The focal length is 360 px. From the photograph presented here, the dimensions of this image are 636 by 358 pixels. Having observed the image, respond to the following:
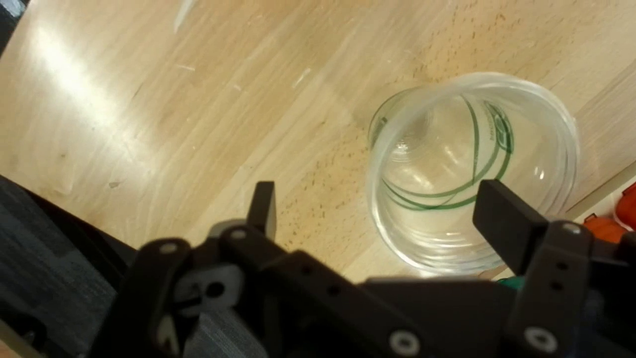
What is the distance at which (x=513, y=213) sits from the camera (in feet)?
0.437

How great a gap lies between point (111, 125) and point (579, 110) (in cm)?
34.6

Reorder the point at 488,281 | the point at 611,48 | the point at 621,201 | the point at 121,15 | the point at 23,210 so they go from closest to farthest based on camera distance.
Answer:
the point at 488,281 → the point at 121,15 → the point at 611,48 → the point at 621,201 → the point at 23,210

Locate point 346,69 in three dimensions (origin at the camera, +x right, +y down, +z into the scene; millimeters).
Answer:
(19, -77, 252)

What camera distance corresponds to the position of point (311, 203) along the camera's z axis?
29.1 centimetres

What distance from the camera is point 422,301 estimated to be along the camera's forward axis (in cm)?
8.7

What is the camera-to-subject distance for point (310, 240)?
30.6 centimetres

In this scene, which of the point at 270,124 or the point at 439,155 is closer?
the point at 270,124

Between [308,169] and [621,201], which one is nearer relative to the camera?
[308,169]

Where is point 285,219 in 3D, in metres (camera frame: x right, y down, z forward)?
(-0.027, 0.032, 0.295)

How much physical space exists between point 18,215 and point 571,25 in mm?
1388

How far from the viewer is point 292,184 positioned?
0.283 metres

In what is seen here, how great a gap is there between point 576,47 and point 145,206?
336 mm

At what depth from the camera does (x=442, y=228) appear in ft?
0.994

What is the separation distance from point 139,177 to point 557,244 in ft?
0.853

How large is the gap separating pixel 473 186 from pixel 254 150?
0.177m

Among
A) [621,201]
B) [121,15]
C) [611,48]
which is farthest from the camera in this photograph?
[621,201]

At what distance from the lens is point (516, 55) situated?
25.9cm

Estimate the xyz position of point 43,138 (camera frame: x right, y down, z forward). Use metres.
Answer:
(-0.189, -0.028, 0.251)

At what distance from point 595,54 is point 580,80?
0.019m

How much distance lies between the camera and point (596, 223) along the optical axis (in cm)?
31.3

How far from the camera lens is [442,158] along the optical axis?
0.936 ft

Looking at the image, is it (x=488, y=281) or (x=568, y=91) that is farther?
(x=568, y=91)
